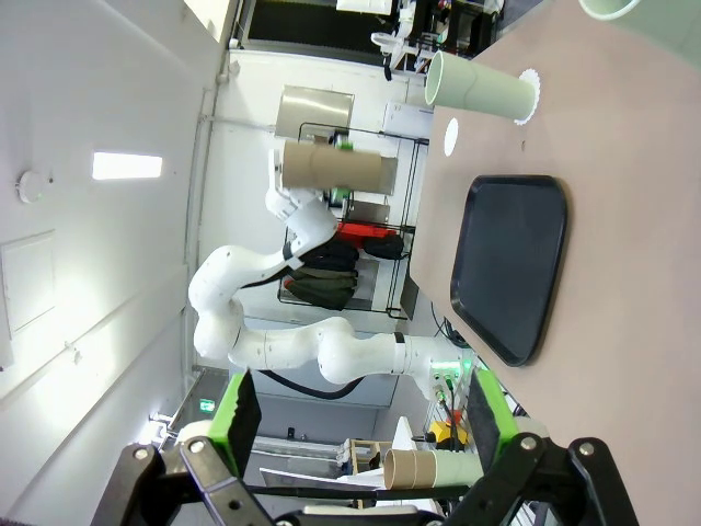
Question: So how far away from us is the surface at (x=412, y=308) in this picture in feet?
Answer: 14.2 feet

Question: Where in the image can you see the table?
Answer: (x=635, y=220)

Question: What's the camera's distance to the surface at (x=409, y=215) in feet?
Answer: 14.4 feet

